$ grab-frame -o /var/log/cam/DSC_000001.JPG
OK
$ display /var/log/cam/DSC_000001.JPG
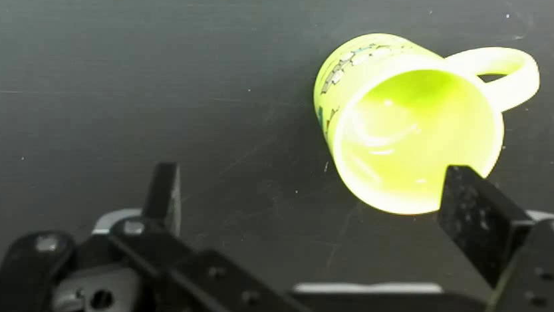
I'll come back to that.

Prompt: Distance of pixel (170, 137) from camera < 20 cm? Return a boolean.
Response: False

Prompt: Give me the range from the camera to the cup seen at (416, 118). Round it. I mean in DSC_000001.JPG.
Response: 34 cm

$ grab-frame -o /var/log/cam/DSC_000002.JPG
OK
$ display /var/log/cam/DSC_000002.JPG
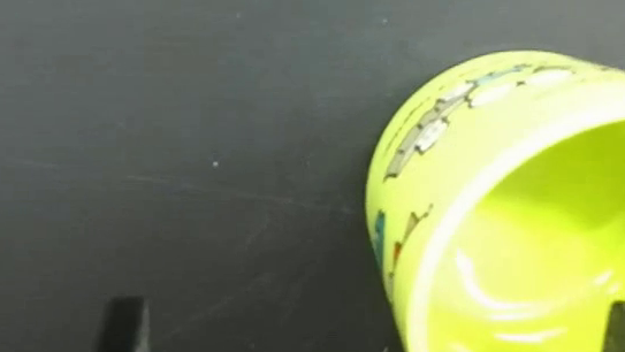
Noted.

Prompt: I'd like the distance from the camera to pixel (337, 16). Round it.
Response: 24 cm

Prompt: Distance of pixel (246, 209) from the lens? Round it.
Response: 26 cm

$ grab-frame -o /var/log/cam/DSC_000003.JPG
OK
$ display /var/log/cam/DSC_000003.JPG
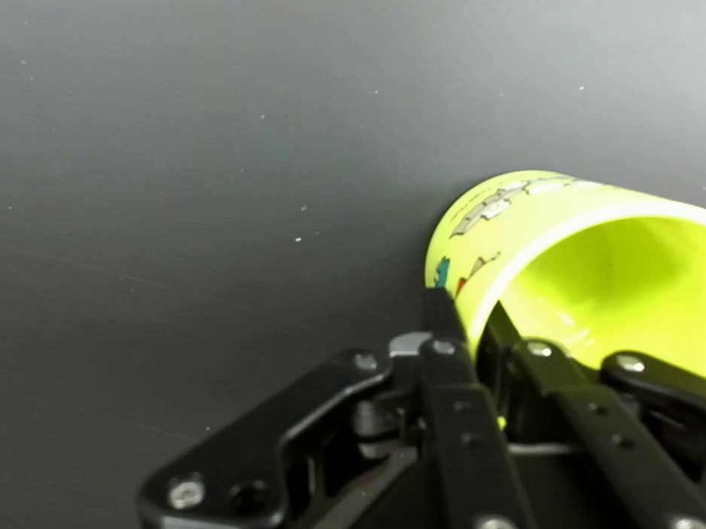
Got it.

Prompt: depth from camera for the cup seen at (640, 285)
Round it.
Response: 19 cm

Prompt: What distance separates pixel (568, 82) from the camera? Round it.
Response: 22 cm

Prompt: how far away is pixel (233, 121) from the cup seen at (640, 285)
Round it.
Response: 16 cm

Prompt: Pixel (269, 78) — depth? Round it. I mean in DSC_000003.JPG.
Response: 22 cm

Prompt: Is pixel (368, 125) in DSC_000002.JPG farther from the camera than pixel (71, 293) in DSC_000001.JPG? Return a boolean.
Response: True

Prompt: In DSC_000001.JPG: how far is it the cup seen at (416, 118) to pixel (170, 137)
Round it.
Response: 17 cm

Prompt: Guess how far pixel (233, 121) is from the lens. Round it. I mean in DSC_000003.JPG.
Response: 22 cm

